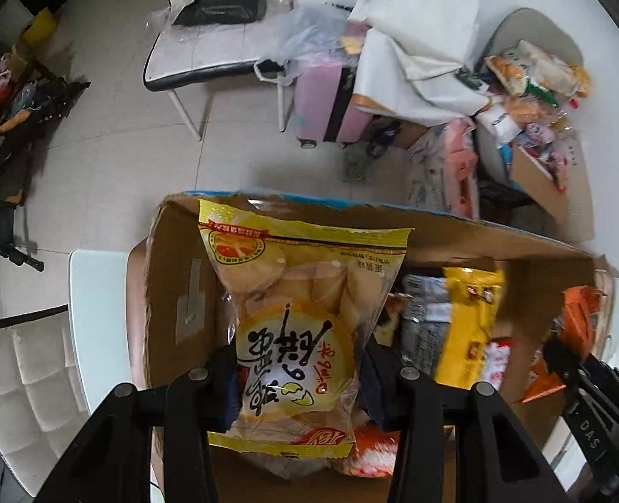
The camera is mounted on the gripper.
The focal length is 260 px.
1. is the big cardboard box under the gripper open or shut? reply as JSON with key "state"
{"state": "open"}
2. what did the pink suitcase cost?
Can't tell from the photo
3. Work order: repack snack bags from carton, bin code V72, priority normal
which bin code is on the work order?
The bin code on the work order is V72.
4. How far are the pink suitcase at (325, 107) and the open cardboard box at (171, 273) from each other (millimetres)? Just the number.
681
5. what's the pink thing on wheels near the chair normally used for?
Carrying belongings when travelling
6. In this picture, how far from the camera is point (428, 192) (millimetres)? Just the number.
758
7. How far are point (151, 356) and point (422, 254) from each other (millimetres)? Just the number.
187
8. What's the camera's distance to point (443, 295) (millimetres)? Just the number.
191
